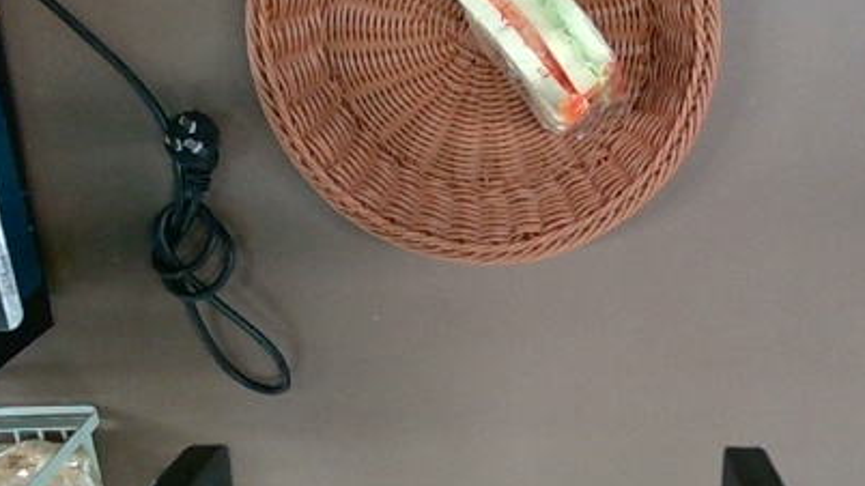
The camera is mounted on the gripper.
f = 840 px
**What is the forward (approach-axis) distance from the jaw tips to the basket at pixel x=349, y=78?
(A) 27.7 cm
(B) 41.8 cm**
B

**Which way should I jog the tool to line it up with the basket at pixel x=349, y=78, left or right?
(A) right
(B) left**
B

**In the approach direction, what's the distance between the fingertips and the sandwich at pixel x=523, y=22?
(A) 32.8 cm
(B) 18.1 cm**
A

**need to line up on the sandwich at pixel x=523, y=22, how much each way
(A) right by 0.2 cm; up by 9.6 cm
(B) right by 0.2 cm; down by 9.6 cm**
A

